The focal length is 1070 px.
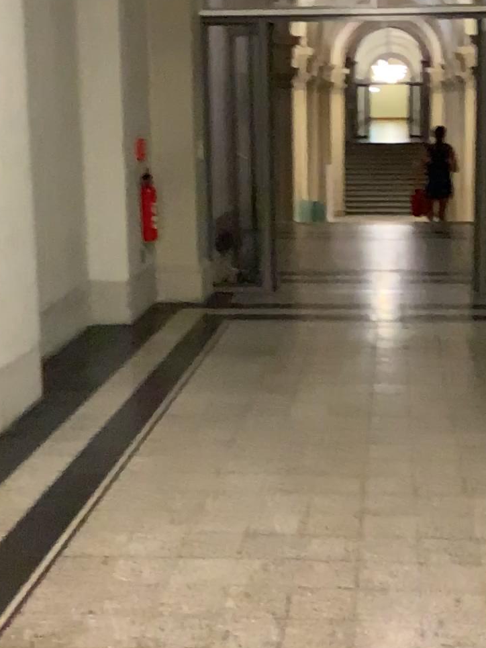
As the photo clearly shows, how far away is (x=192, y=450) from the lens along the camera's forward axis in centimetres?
467

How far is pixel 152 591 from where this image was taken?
340 centimetres

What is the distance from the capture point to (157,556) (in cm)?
365

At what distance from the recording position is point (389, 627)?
3128 millimetres

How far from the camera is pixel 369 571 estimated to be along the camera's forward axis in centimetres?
349
